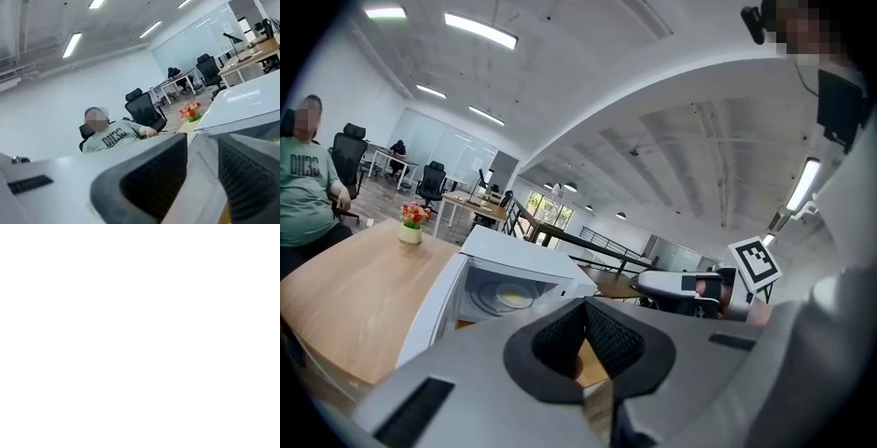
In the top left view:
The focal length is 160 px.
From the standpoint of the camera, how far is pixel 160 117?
2.960 meters

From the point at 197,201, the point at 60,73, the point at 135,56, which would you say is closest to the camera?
the point at 197,201

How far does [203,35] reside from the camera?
15.172 feet

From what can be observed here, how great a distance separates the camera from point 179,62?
17.819 feet

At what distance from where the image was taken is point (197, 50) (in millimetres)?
4936

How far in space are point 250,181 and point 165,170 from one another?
1.83 inches

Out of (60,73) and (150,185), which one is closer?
(150,185)

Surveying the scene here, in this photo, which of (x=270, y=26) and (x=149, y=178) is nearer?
(x=149, y=178)

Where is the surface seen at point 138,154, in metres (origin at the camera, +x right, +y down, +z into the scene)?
(-0.001, 0.022, 0.088)

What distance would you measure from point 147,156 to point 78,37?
4214 mm

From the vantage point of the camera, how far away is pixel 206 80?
11.371 ft

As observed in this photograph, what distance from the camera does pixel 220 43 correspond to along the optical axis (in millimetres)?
4360

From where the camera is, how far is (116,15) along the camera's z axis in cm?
440.0

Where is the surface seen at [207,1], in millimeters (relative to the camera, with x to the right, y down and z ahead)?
(2055, -3646, 3987)

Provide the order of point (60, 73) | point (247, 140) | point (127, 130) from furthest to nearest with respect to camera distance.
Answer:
1. point (60, 73)
2. point (127, 130)
3. point (247, 140)

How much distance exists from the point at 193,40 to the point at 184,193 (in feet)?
18.106

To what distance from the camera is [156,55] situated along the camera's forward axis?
5803mm

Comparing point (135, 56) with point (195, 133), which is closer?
point (195, 133)

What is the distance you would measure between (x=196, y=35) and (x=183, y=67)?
4.241ft

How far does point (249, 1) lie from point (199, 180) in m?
5.473

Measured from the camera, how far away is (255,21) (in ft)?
11.070

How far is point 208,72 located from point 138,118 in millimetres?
1968

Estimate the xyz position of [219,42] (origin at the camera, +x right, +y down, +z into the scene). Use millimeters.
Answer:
(2553, -2273, 4368)
